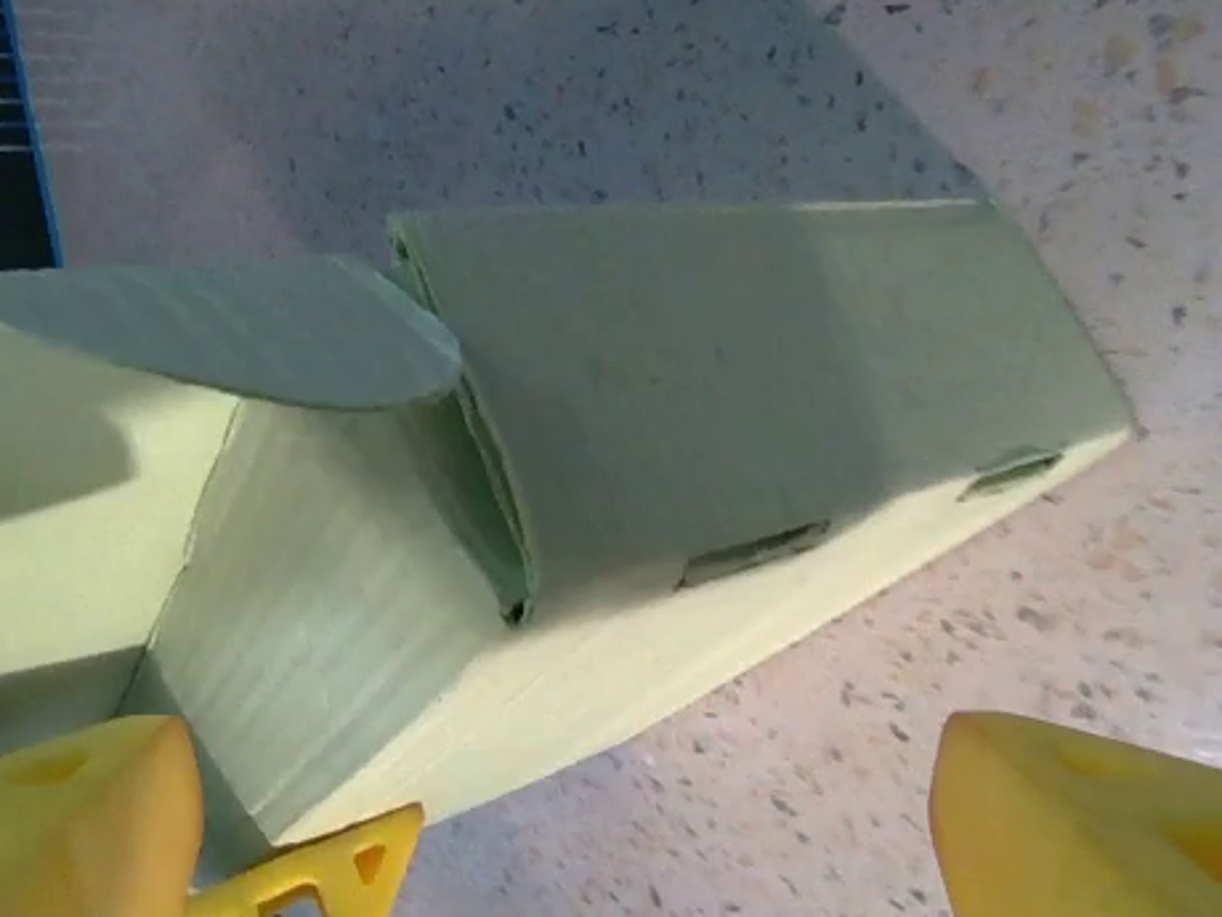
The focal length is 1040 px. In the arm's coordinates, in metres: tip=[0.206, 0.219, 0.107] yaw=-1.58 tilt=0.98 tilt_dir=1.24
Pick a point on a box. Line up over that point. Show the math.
Box: pixel (761, 405)
Spot straight below the gripper: (1118, 549)
Error right in the image ≈ -0.005 m
Error up in the image ≈ 0.029 m
Image right, in the arm's axes = (cos(yaw), sin(yaw)) = (cos(-1.58), sin(-1.58)) = (-0.009, -1.000)
Image up, in the arm's axes = (-sin(yaw), cos(yaw)) = (1.000, -0.009)
Move = error right × image right + error up × image up = -0.005 × (-0.009, -1.000) + 0.029 × (1.000, -0.009) = (0.029, 0.005) m
Target = tip + move = (0.206, 0.219) + (0.029, 0.005) = (0.235, 0.224) m
Distance to move = √(0.029² + 0.005²) = 0.029 m
Already lined up (within 0.02 m)? 0.029 ≥ 0.02, so no
